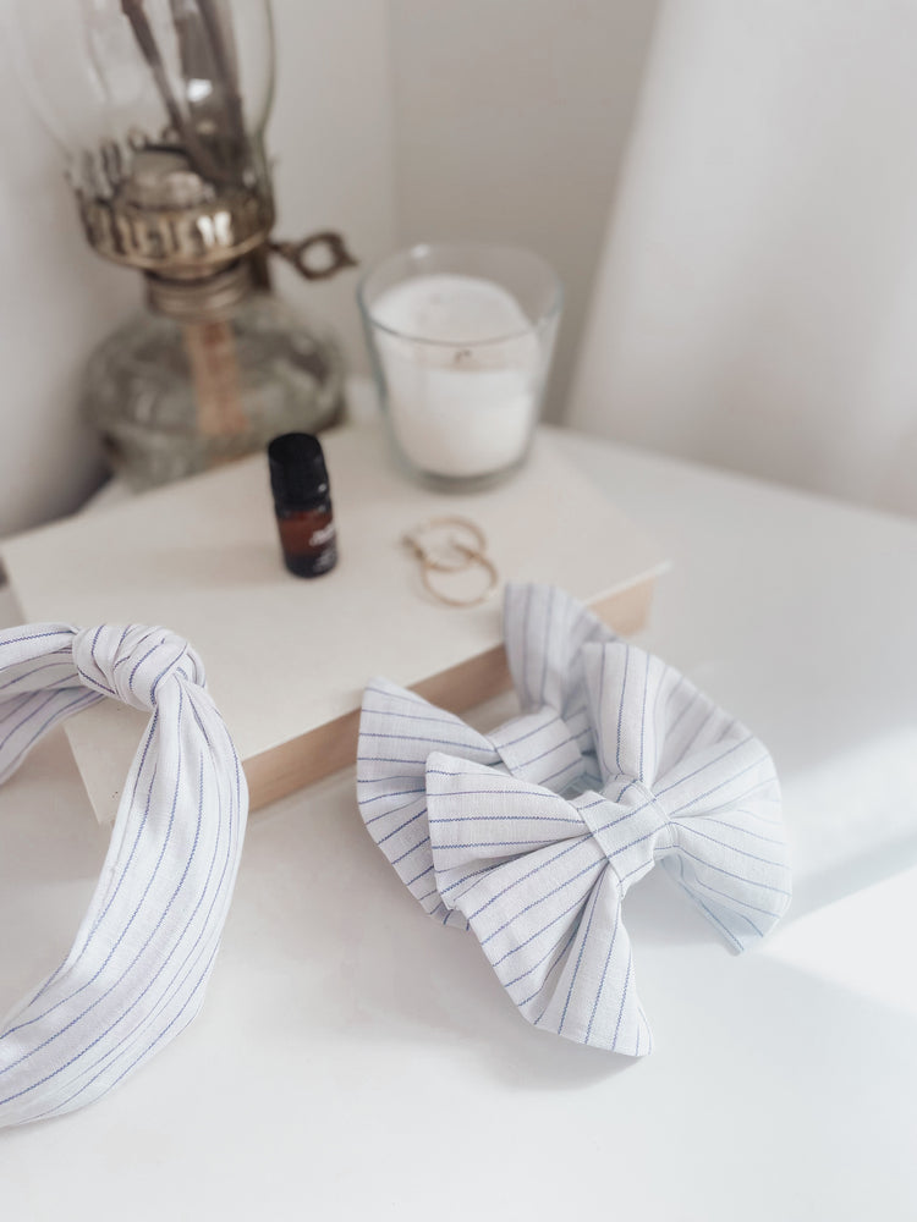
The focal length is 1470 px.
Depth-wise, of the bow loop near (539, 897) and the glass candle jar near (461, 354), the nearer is the bow loop.
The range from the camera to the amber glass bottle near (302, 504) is 51.5 cm.
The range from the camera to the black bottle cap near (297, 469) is 50.5 cm.
